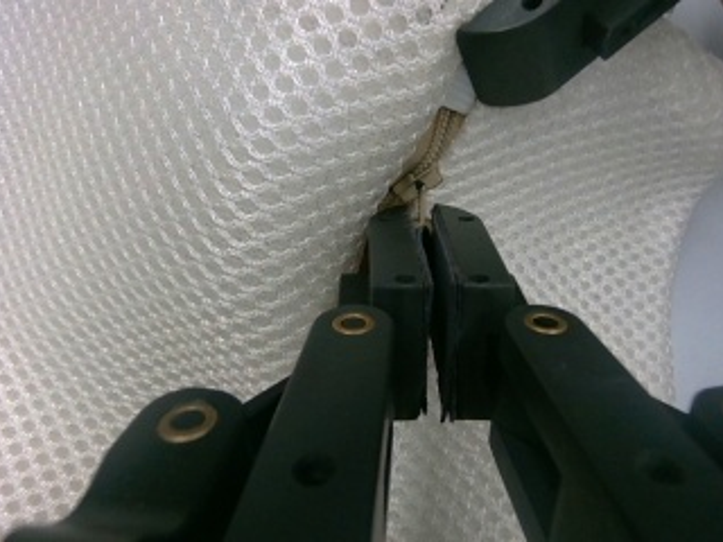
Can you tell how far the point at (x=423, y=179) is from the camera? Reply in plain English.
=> Somewhere near 11.4 centimeters.
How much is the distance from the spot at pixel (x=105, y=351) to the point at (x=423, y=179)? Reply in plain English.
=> It's about 9.3 centimeters.
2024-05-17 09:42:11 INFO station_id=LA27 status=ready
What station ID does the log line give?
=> LA27
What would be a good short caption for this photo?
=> Black gripper at work on white mesh
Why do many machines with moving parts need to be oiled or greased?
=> Lubrication cuts friction between the parts, so they wear more slowly and stay cooler.
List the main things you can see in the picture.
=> Black gripper, white mesh fabric, tan cord, dark plastic piece
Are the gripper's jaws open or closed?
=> Closed, or very nearly
